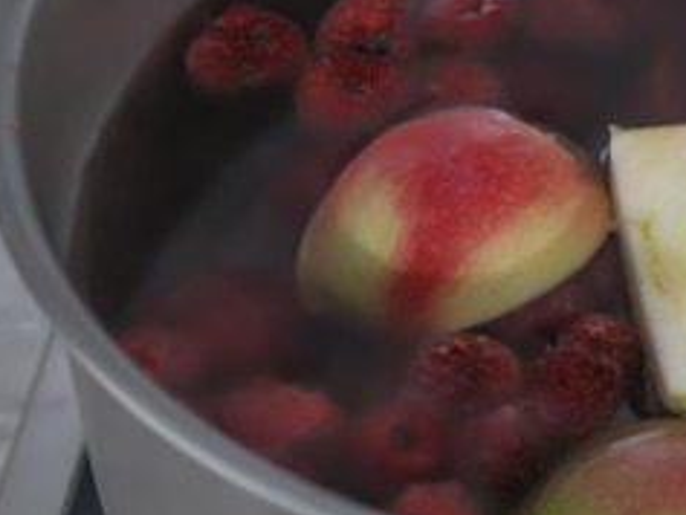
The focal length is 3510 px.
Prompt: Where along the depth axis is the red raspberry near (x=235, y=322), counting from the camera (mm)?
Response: 582 millimetres

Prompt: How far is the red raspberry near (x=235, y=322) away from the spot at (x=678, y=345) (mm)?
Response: 75 millimetres

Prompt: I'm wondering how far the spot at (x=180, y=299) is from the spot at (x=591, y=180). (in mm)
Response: 73 millimetres

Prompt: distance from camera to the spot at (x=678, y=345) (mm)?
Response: 567 millimetres

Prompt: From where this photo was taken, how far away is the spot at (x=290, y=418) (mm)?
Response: 560 millimetres

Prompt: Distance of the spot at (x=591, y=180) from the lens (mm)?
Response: 605 millimetres

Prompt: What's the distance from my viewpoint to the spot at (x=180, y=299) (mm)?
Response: 588 millimetres

